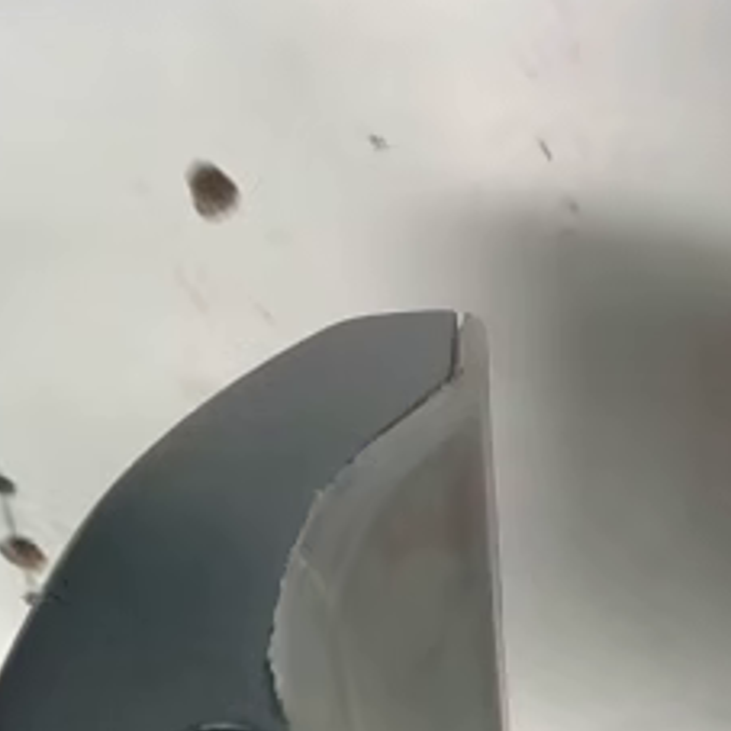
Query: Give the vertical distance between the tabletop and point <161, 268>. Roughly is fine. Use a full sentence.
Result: Point <161, 268> is 0 inches above the tabletop.
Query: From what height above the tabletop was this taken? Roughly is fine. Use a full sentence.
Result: The lens's height over the tabletop is 7 inches.
